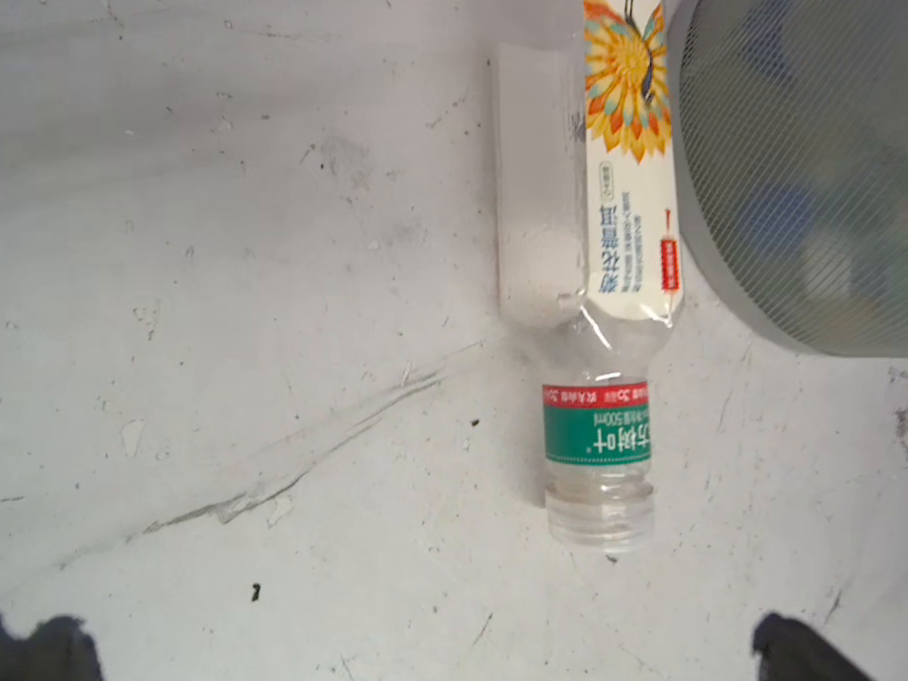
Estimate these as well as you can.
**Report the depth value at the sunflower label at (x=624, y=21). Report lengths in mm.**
The depth is 242 millimetres.

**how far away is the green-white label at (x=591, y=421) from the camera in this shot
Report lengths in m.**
Estimated at 0.243 metres.

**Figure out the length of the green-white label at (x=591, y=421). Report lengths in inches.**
Approximately 1.5 inches.

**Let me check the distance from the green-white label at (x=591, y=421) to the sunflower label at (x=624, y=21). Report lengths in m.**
Around 0.136 metres, point to point.

